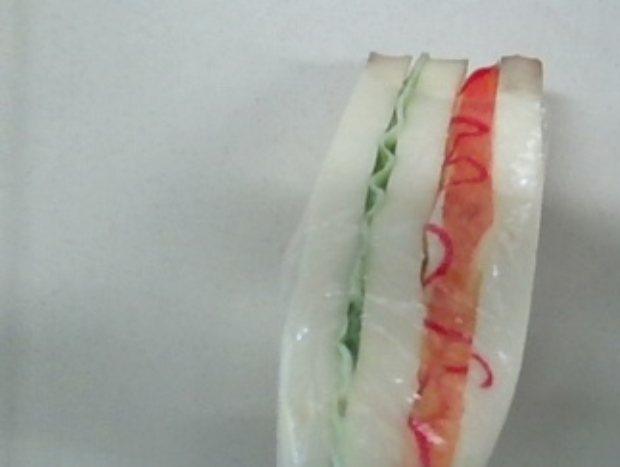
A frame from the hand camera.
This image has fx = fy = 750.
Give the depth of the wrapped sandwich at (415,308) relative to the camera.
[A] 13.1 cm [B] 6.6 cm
A
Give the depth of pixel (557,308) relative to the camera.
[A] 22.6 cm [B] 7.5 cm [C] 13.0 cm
A
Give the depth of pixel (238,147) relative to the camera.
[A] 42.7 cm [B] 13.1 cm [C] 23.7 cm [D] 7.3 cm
C
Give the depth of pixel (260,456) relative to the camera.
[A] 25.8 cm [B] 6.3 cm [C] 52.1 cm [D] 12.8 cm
A
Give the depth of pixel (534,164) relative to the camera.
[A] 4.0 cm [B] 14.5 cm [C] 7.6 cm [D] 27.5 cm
B
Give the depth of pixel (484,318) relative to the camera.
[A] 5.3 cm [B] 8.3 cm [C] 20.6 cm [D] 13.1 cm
D
